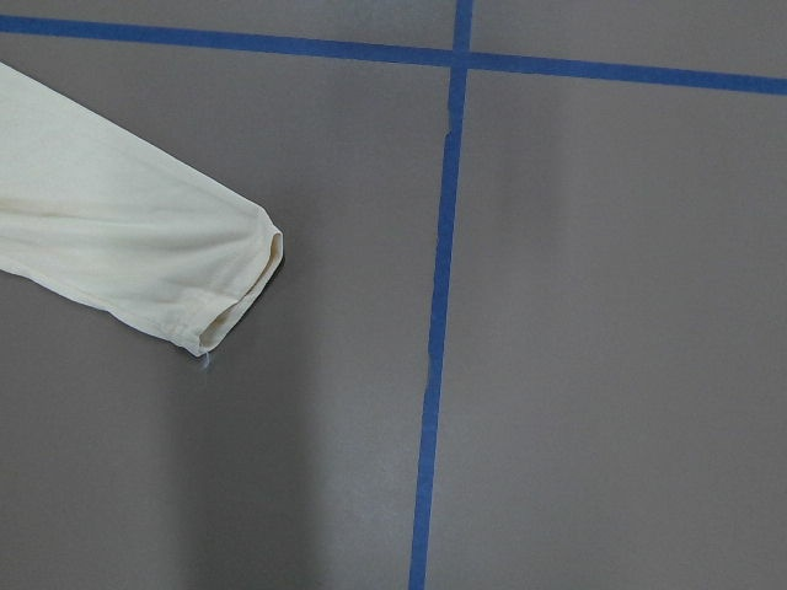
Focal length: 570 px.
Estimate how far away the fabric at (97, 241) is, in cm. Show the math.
Actual span ~ 10.4 cm
Opposite edges: (68, 296), (149, 146)
Span in pixels = sqrt((149 - 68)**2 + (296 - 146)**2) = 170 px
Depth = focal length * actual span / span in pixels = 570 * 10.4 / 170 = 34.9 cm
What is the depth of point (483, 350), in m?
0.35
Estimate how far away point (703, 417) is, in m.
0.36
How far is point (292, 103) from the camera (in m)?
0.34
